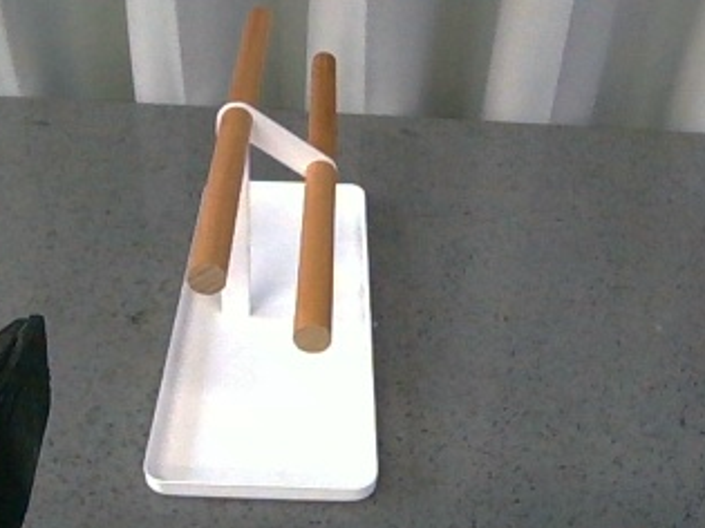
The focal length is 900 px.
the desktop @ (x=594, y=359) distance from lens	19.7 in
the surface at (x=247, y=350) z-depth	19.1 in
camera depth of the surface at (x=97, y=390)	18.1 in
